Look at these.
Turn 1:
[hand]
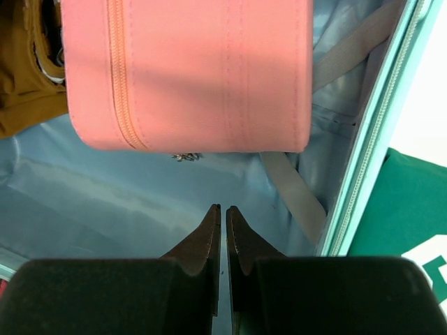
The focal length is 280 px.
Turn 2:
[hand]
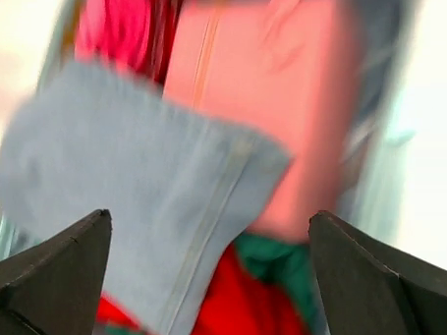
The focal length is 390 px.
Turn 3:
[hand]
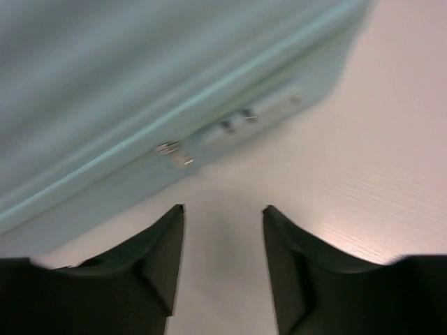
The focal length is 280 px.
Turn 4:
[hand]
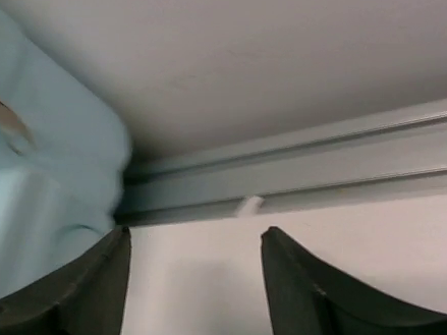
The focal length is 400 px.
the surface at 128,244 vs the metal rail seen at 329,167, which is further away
Probably the metal rail seen at 329,167.
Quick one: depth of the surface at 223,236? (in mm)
Estimated at 208 mm.
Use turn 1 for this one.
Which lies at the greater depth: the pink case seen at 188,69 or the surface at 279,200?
It's the surface at 279,200.
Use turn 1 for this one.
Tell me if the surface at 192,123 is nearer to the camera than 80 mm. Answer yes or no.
no
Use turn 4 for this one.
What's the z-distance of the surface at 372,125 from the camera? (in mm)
Roughly 198 mm.
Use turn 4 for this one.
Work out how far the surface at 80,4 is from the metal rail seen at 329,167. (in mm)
Estimated: 149 mm.
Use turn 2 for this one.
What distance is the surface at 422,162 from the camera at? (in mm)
It's roughly 377 mm from the lens.
